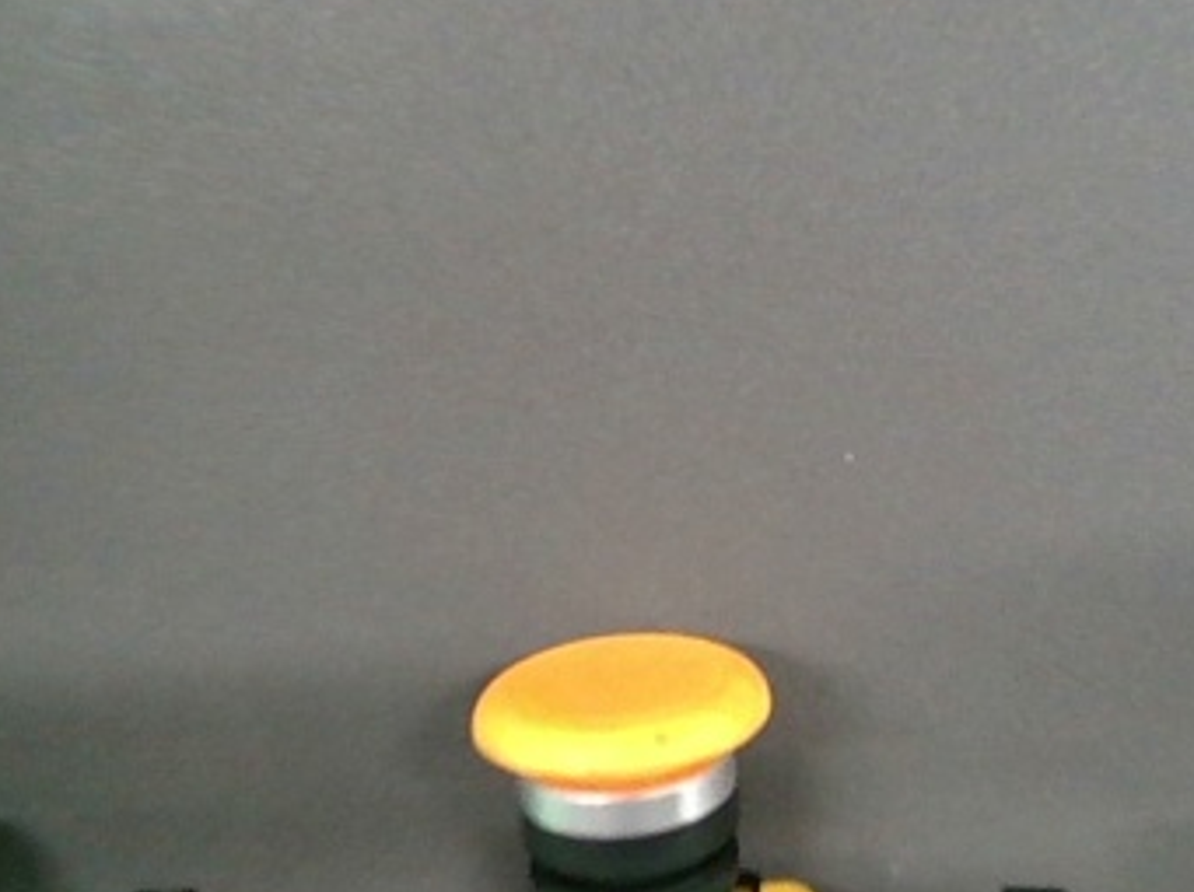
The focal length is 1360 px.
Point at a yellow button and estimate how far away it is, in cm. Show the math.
Location: (611, 715)
Opposite edges: (474, 711), (768, 711)
Apparent size = 768 - 474 = 294 px
Real size: about 3.9 cm
Depth = focal length * real size / apparent size = 1360 * 3.9 / 294 = 18.0 cm
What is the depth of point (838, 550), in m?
0.195
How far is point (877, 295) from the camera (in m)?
0.189
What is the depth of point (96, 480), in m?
0.198
